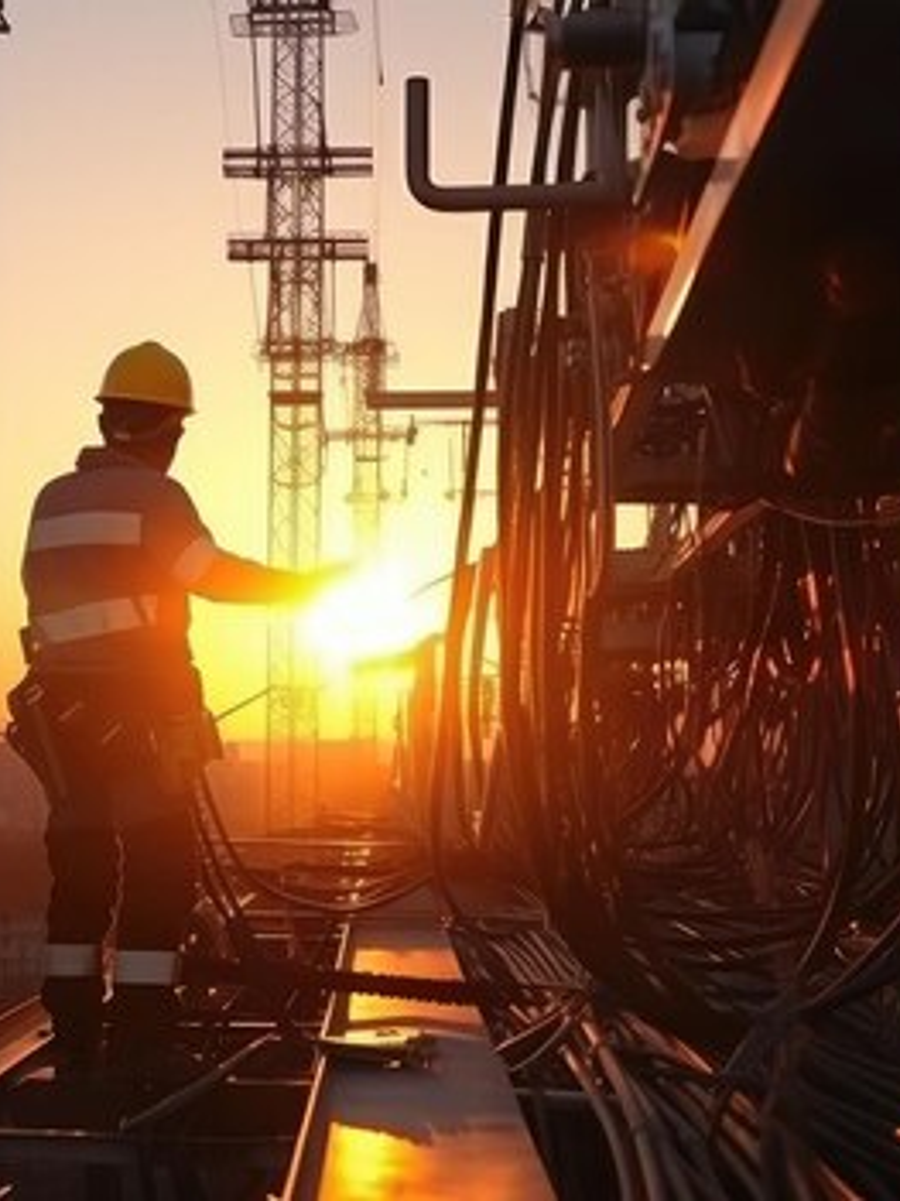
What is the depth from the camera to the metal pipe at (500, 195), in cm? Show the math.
Opposite edges: (404, 144), (626, 144)
Real size parallel to the image plane ≈ 26.5 cm
Size in the image = 626 − 404 = 222 px
Focal length ≈ 1900 px
Depth = focal length × real size ÷ size in the image = 1900 × 26.5 ÷ 222 = 226.8 cm
